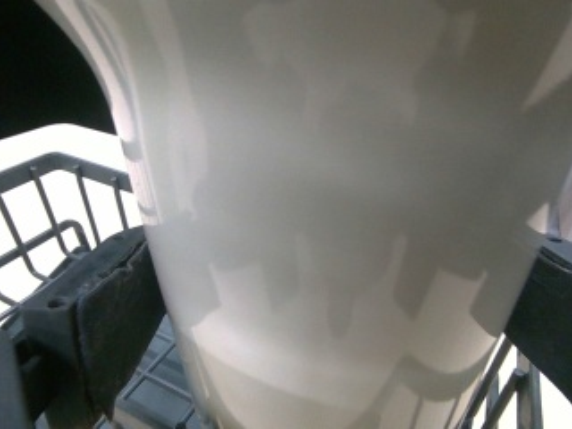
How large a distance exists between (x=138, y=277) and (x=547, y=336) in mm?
78

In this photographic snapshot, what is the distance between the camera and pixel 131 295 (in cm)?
7.3

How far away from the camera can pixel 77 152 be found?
0.465 meters

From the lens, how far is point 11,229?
0.198 meters

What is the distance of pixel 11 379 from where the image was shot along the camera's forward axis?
2.06 inches

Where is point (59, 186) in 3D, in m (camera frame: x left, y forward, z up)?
(0.226, 0.389, 0.028)

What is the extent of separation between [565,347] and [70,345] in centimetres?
8.4

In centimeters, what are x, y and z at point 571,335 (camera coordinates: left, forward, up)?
(-5.1, 6.7, -2.1)

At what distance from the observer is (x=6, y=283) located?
273mm

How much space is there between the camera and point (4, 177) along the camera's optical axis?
19.0cm

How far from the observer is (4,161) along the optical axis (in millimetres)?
436

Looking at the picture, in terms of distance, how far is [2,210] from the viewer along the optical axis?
19.1 cm

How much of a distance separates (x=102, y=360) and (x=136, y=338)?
0.41 inches

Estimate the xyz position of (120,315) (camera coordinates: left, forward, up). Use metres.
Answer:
(0.030, 0.070, -0.018)

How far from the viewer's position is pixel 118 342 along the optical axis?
0.070 metres
